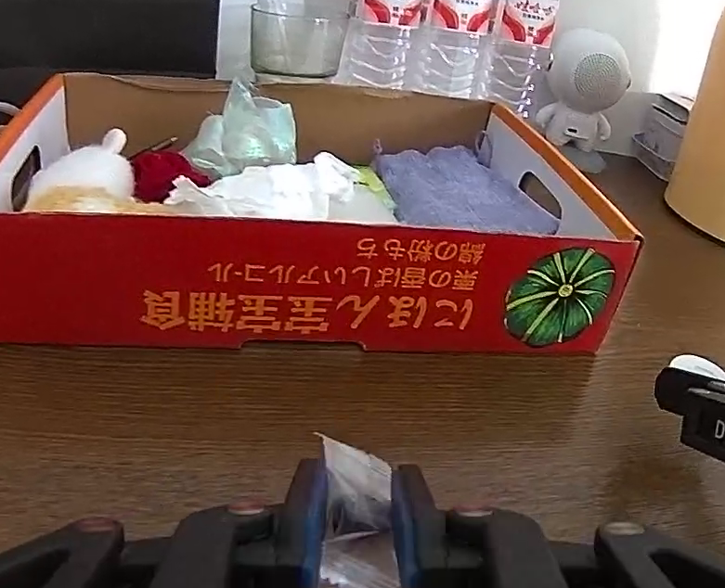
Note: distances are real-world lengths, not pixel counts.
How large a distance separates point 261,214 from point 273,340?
0.215ft

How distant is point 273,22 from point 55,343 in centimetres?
35.9

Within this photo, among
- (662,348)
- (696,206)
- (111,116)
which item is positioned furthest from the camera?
(696,206)

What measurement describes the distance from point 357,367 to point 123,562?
236 millimetres

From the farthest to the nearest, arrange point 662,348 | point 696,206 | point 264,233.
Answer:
point 696,206, point 662,348, point 264,233

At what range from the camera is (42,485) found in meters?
0.232

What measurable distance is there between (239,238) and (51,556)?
207 millimetres

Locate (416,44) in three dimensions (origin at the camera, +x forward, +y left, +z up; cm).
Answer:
(57.6, -4.7, 21.7)

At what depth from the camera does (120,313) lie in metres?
0.294

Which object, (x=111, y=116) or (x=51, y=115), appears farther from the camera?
(x=111, y=116)

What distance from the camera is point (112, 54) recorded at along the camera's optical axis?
1.577ft

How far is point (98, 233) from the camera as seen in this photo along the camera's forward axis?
0.883ft

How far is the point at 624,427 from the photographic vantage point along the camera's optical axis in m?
0.310

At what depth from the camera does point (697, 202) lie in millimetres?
539

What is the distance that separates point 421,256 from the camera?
0.303 m

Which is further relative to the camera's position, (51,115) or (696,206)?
(696,206)

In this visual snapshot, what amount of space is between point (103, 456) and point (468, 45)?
47.2 cm

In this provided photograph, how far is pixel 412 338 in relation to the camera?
0.330m

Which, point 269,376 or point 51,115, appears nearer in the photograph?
point 269,376

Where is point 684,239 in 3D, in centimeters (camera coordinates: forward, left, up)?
(52.6, -26.4, 4.6)

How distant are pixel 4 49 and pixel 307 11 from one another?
26.9 cm

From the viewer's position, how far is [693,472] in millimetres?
287

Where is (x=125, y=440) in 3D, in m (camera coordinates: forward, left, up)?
(0.259, 0.093, -0.057)
